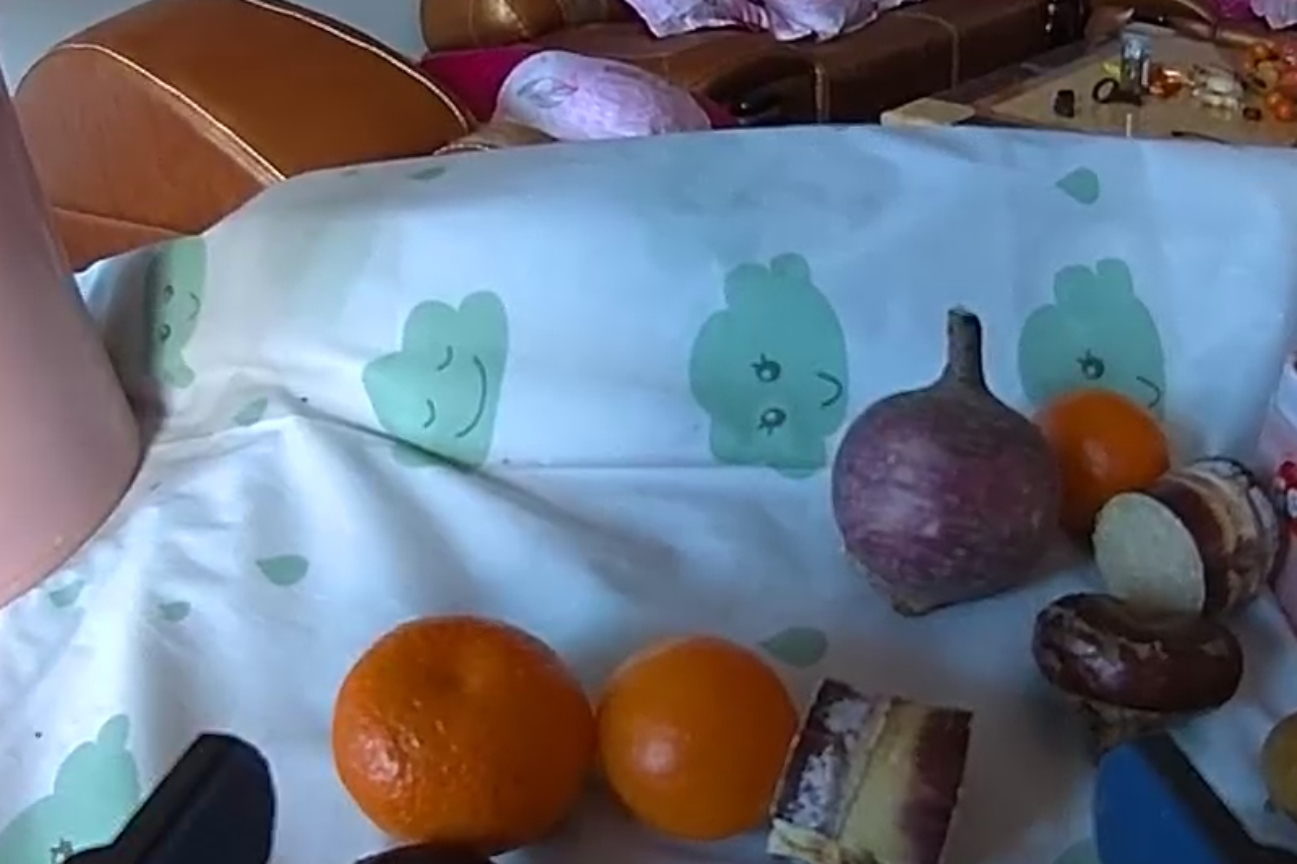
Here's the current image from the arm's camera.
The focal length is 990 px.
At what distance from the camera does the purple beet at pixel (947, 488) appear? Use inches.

~7.8 in

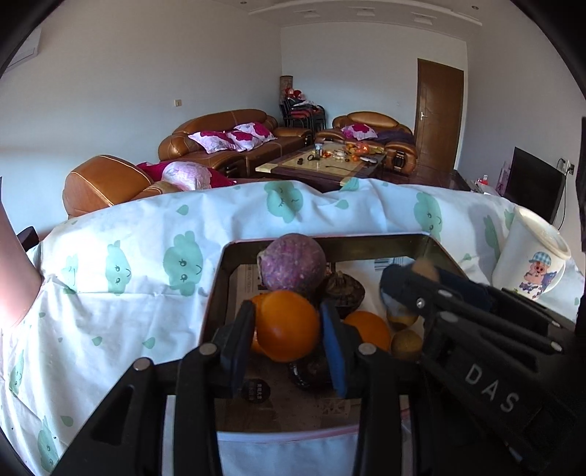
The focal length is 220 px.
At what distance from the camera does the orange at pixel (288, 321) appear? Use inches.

~3.9 in

